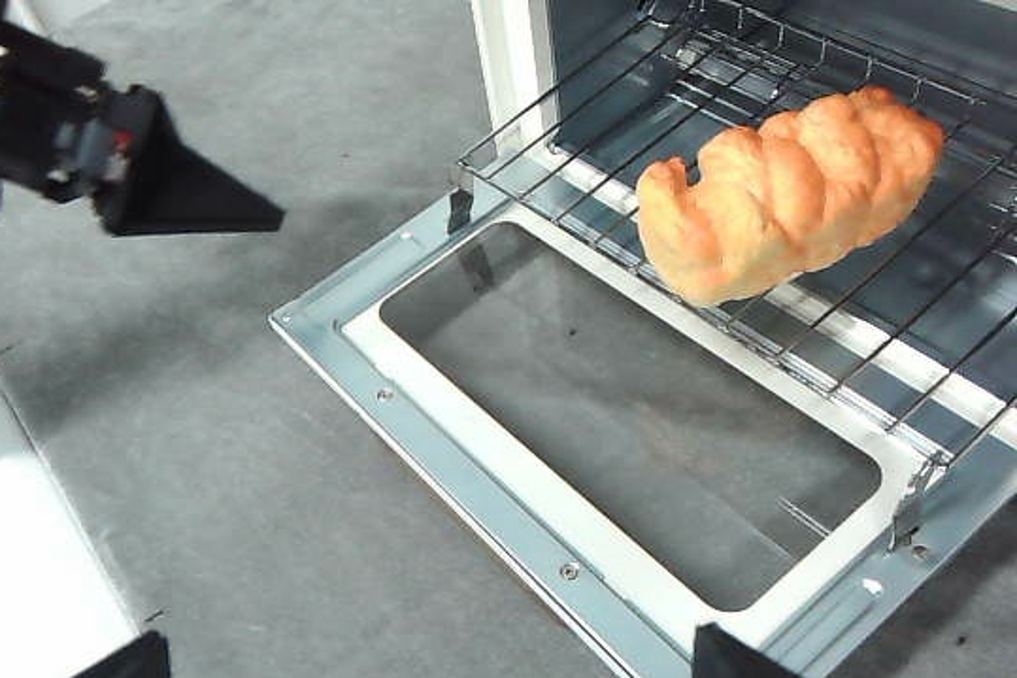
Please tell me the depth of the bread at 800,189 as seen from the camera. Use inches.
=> about 11.7 inches
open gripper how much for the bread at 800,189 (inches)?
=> about 2.3 inches
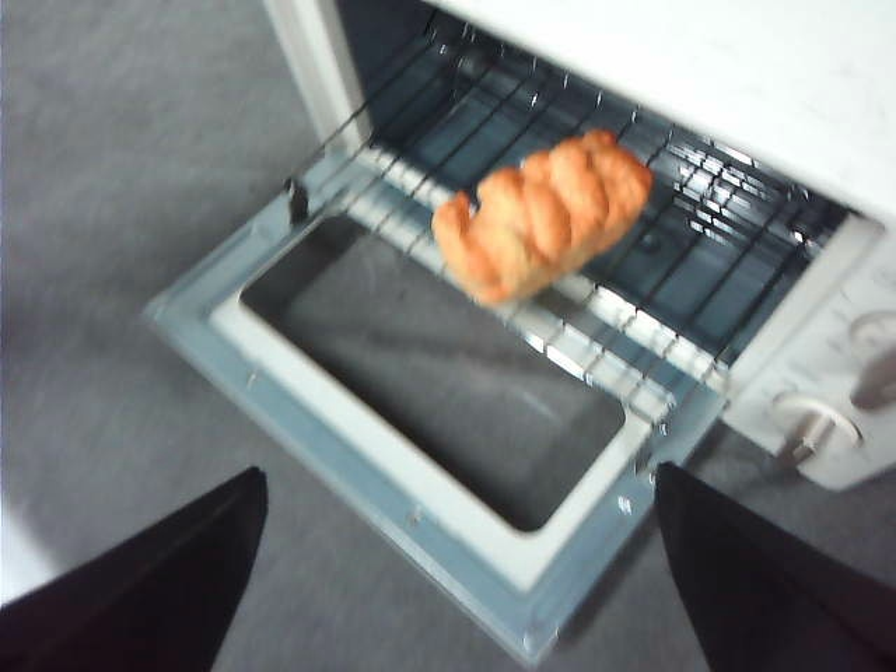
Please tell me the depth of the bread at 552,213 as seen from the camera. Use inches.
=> about 11.2 inches
